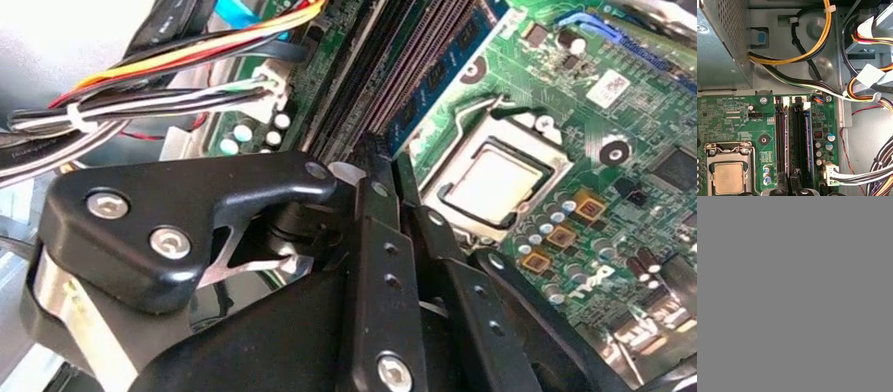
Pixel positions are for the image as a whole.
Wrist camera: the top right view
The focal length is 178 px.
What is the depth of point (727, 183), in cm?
18.6
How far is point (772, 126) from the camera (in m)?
0.20
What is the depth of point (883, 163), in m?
0.15
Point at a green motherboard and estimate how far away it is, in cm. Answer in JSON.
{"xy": [738, 126], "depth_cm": 19.6}
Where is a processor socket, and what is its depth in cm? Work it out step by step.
Position in the image: (728, 177)
Edges: (707, 174), (751, 172)
Size in pixels = sqrt((751 - 707)**2 + (174 - 172)**2) = 44 px
Actual size ~ 4.7 cm
Depth = focal length * actual size / size in pixels = 178 * 4.7 / 44 = 19.0 cm
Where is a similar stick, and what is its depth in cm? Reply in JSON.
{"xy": [807, 134], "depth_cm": 17.9}
